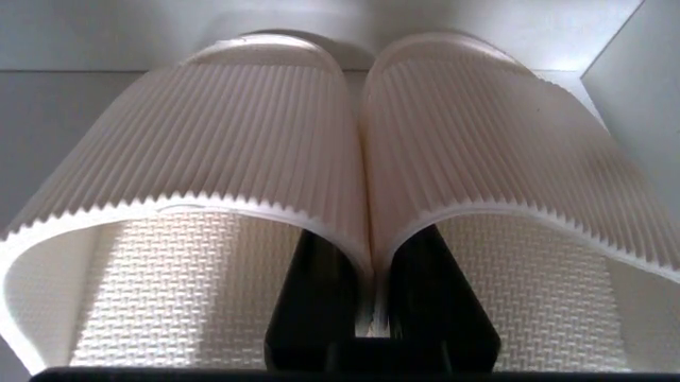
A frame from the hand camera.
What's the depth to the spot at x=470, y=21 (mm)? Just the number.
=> 199
